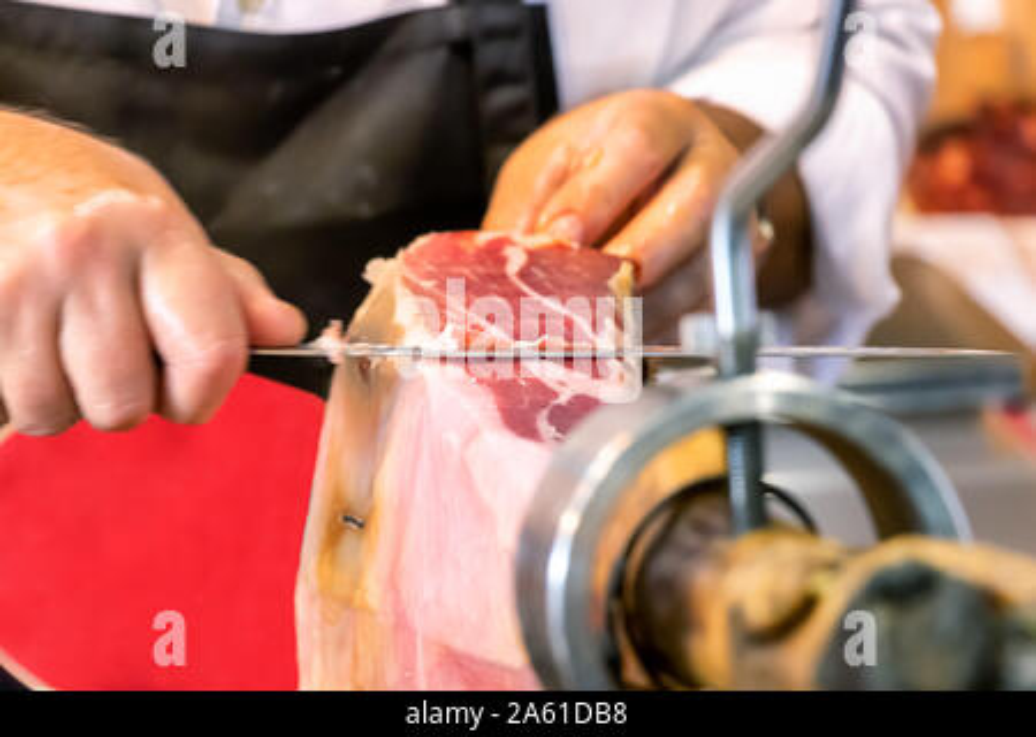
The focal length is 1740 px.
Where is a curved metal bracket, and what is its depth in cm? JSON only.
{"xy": [613, 475], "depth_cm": 45.9}
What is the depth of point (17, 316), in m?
0.643
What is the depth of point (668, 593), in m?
0.485
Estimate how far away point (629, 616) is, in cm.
49.5
